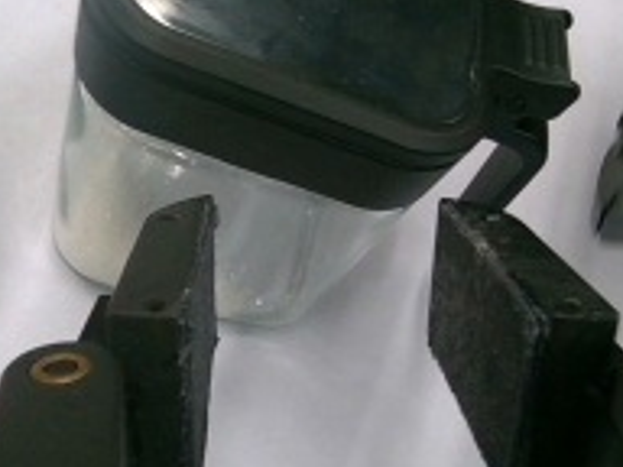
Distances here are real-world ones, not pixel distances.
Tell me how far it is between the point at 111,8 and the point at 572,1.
Around 26.6 cm, point to point.

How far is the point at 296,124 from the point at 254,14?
That's roughly 2.0 cm.

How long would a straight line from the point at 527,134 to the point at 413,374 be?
The distance is about 8.0 cm.

